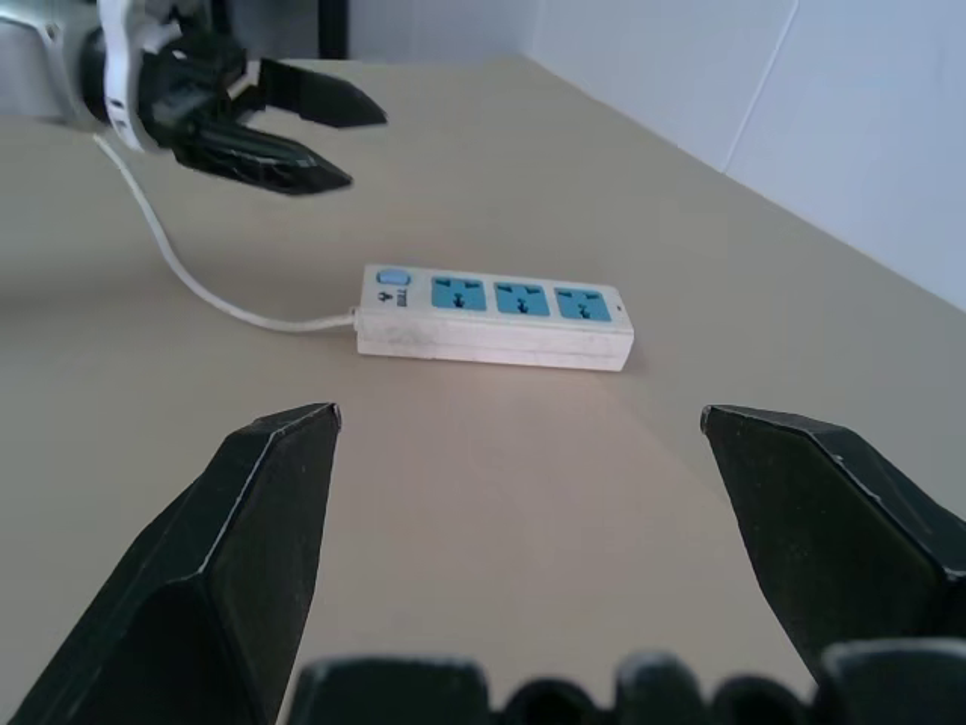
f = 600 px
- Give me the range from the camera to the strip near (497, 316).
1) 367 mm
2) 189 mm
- 1
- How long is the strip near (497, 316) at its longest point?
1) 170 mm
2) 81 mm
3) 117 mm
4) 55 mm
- 1
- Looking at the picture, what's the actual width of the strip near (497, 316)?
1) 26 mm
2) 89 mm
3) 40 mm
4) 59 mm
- 4
